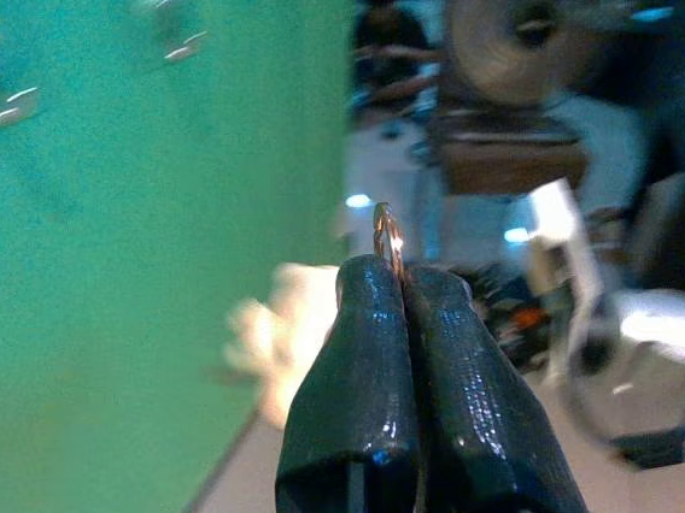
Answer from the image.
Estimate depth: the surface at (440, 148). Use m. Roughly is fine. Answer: About 1.00 m.
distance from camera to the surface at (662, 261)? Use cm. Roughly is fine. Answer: I'd say 89 cm.
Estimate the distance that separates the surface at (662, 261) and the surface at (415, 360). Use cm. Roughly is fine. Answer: I get 101 cm.
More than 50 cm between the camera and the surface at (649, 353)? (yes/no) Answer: no
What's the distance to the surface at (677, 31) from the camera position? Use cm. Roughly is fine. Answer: It's about 93 cm away.
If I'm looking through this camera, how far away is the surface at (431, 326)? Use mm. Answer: Its depth is about 71 mm.
